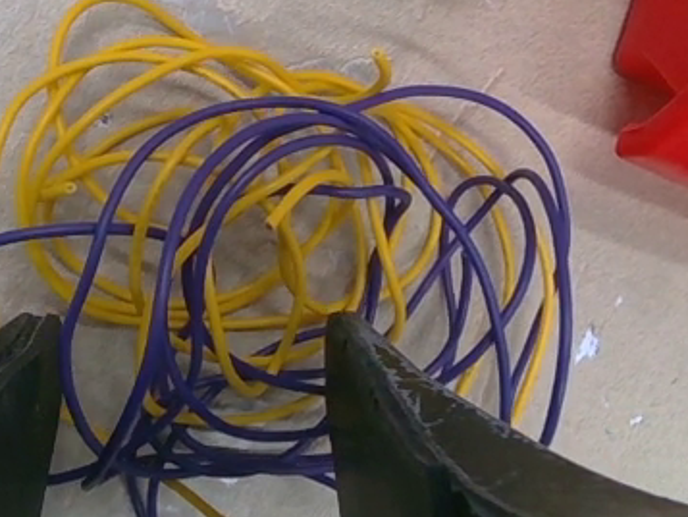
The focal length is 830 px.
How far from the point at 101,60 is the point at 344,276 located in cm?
6.5

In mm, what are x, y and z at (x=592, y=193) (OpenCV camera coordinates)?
(55, -15, 194)

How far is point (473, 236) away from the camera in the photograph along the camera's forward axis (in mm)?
181

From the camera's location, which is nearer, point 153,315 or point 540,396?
point 153,315

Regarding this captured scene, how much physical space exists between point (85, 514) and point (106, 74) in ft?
0.275

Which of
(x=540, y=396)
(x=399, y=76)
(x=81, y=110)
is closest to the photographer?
(x=81, y=110)

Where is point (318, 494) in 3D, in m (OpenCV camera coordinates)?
(-0.006, 0.048, 0.175)

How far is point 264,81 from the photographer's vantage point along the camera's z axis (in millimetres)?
157

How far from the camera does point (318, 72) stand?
6.46 inches

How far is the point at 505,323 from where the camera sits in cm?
18.2

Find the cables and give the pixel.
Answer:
(272, 245)

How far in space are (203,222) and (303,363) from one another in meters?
0.039

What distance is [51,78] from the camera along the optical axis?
142mm

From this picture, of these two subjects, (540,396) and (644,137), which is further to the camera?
(540,396)

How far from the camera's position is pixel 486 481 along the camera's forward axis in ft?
0.261

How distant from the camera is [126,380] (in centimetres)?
15.7

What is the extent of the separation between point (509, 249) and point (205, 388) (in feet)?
0.238

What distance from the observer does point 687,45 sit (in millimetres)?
169
